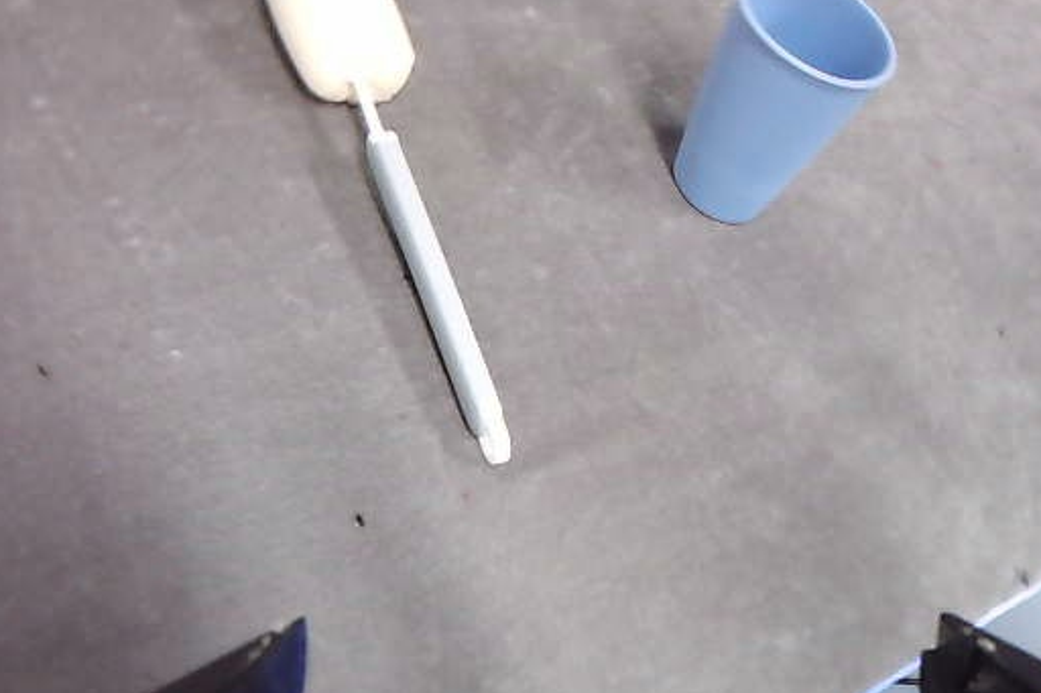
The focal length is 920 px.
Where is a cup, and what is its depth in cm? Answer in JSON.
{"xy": [806, 74], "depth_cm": 40.4}
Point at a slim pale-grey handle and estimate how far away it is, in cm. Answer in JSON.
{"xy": [476, 395], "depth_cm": 37.7}
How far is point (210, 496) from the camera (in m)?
0.332
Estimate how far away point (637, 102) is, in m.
0.525
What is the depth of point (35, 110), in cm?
38.2
